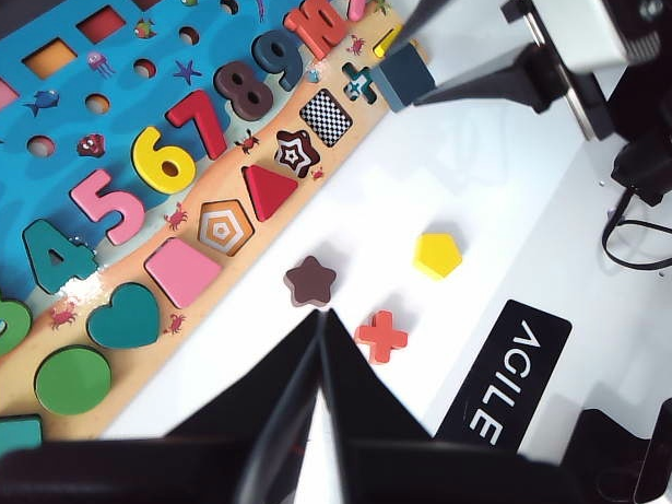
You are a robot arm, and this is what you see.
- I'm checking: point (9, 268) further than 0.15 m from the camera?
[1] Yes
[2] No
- 1
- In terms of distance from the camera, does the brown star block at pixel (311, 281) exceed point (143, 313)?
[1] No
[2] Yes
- 2
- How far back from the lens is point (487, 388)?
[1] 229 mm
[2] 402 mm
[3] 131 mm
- 2
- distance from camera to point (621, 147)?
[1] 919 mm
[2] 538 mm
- 2
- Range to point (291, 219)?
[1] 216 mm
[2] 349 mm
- 2
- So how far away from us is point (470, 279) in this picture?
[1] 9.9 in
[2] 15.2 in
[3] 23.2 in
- 2
